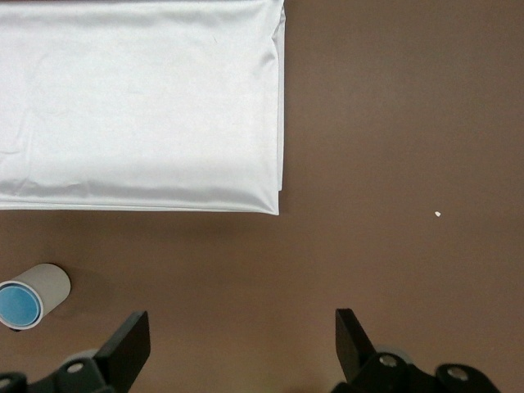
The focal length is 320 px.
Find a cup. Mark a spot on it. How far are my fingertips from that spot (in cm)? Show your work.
Where the fingertips would meet: pixel (242, 313), depth ≈ 16.4 cm
Cup: pixel (33, 294), depth ≈ 54.9 cm
Forward = object depth - fingertip depth = 54.9 - 16.4 = 38.5 cm
Right of the fingertips ≈ -39.2 cm
Down from the fingertips ≈ 10.9 cm
Distance = √(forward² + right² + down²) = √(38.5² + (-39.2)² + 10.9²) = 56.0 cm
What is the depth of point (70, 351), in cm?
66.6
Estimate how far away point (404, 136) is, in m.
0.532
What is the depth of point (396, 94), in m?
0.518
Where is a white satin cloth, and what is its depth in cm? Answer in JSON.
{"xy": [141, 106], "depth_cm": 54.2}
